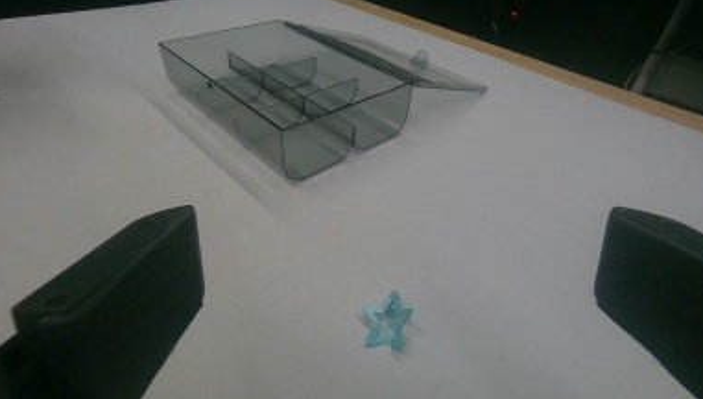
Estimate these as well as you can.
How far does the camera sit from the spot at pixel (349,54)? Answer: 350 mm
How far does the camera sit from the spot at pixel (371,24)? Answer: 560 mm
How far does the camera sit from the spot at pixel (495,314)? Answer: 205 mm
How far does the camera sit from the spot at pixel (537,350)? Answer: 191 mm
How far does the camera sit from the spot at pixel (397,392)? Answer: 172 mm
